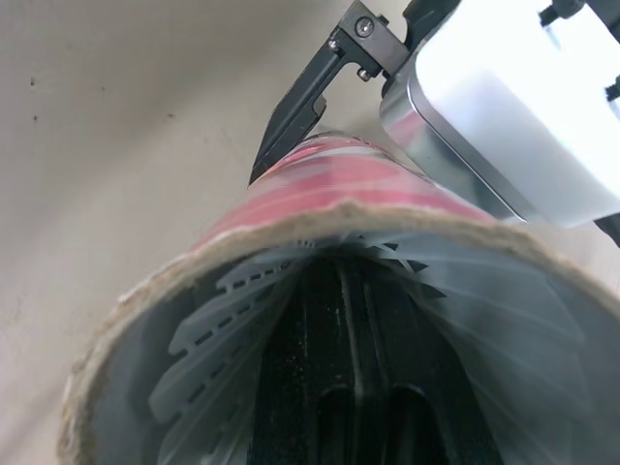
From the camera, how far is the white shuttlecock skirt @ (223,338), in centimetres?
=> It's 6.5 cm away.
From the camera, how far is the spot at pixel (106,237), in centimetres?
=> It's 16.5 cm away.
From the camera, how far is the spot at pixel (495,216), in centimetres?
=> It's 7.6 cm away.
